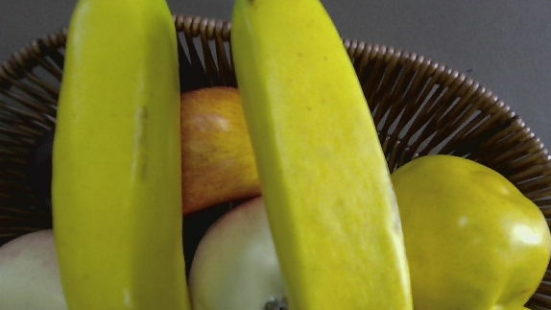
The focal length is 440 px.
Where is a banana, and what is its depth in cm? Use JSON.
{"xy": [321, 162], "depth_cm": 11.3}
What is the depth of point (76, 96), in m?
0.14
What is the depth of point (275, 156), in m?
0.11
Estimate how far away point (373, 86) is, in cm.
20.7
